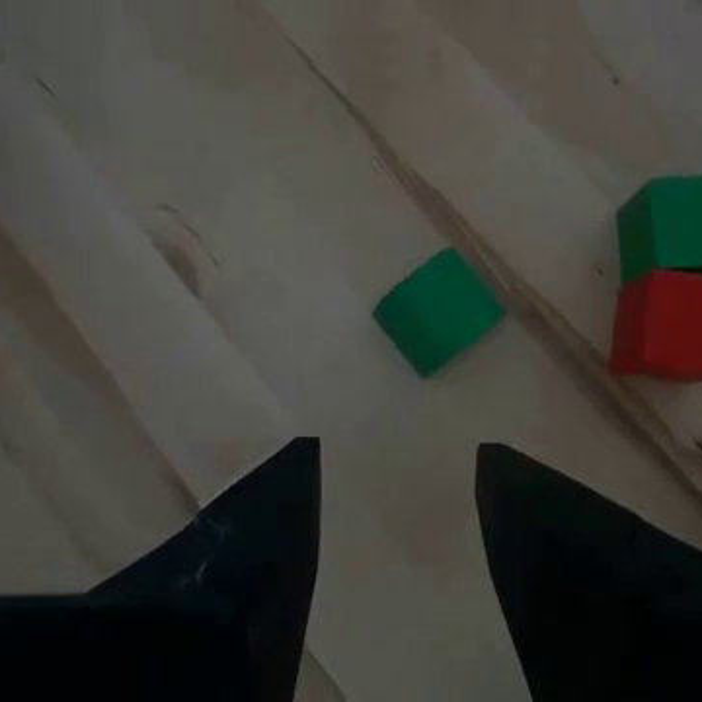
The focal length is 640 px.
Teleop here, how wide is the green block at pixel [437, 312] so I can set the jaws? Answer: 3.6 cm
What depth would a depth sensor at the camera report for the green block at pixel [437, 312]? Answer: 21.4 cm
